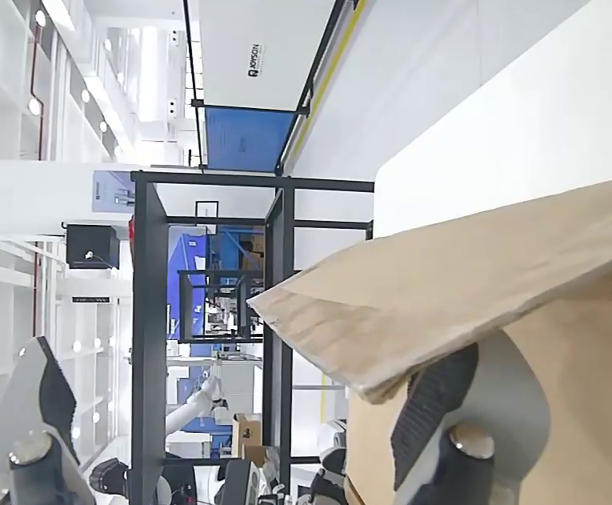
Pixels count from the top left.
The scene depth at pixel (484, 96) is 0.46 m.
Measured in 3D, the distance from pixel (484, 96) to pixel (510, 22) is 1.15 m.
Comparing pixel (477, 43) with pixel (404, 93), the nearer to the camera is pixel (477, 43).
From the camera's viewpoint, the closer of pixel (510, 22) and pixel (541, 175) is pixel (541, 175).
